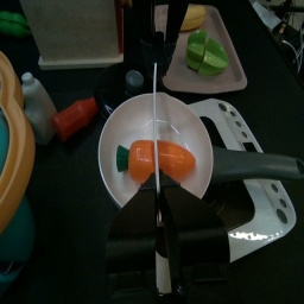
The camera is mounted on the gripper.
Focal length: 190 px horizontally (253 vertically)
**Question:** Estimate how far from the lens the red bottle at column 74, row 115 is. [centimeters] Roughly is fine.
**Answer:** Somewhere near 24 cm.

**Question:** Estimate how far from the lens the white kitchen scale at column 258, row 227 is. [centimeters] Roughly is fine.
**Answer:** Somewhere near 19 cm.

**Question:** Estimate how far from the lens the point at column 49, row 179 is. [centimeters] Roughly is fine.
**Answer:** Somewhere near 22 cm.

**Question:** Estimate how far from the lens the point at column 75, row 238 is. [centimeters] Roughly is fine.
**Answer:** Somewhere near 19 cm.

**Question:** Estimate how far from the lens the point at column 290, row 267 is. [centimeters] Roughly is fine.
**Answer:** Somewhere near 19 cm.

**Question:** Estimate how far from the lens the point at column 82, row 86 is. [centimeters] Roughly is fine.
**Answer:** Somewhere near 29 cm.

